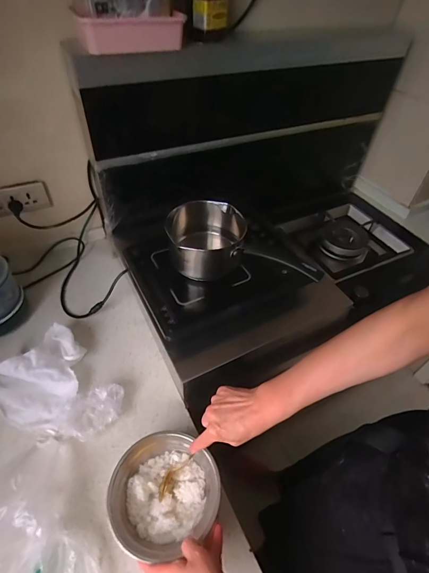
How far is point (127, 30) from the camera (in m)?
0.57
